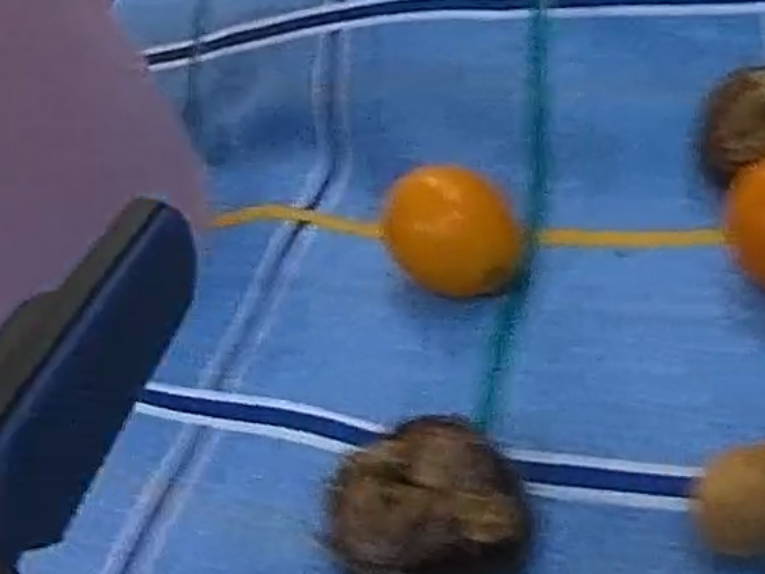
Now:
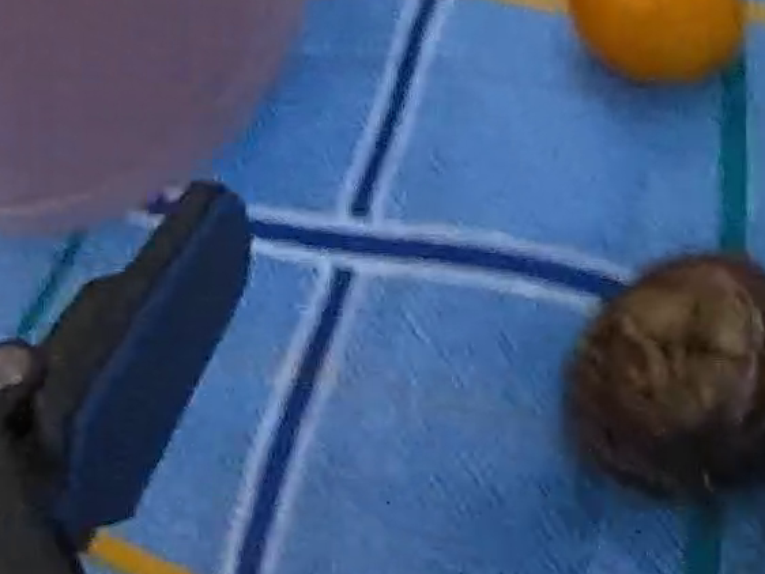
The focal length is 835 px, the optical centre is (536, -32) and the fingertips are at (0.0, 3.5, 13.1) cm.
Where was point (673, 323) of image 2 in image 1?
[382, 461]
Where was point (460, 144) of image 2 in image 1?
[299, 340]
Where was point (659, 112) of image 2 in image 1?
[452, 316]
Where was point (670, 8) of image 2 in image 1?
[456, 235]
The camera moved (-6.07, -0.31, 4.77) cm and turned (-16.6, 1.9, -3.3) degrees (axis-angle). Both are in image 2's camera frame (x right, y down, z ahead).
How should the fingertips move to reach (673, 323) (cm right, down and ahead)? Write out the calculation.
Same point in image 1: (382, 461)
Lens distortion: too large to triangulate
Estimated depth ~ 11.9 cm
Right of the camera ~ 2.1 cm
Down from the camera ~ 5.5 cm
Offset = (right, down, depth) - fingertips = (2.1, 5.5, 11.9) - (0.0, 3.5, 13.1) = (2.1, 2.0, -1.2) cm
Is that point where the fingertips would close? maybe
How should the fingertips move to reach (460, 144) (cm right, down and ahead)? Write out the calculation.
Same point in image 1: (299, 340)
Lens distortion: too large to triangulate
Estimated depth ~ 17.8 cm
Right of the camera = (x - centre x) * depth / focal length = (460 - 536) * 17.8 / 835 = -1.6 cm
Down from the camera = (y - centre y) * depth / focal length = (144 - (-32)) * 17.8 / 835 = 3.8 cm
Offset = (right, down, depth) - fingertips = (-1.6, 3.8, 17.8) - (0.0, 3.5, 13.1) = (-1.6, 0.3, 4.7) cm
Is that point where the fingertips would close? no
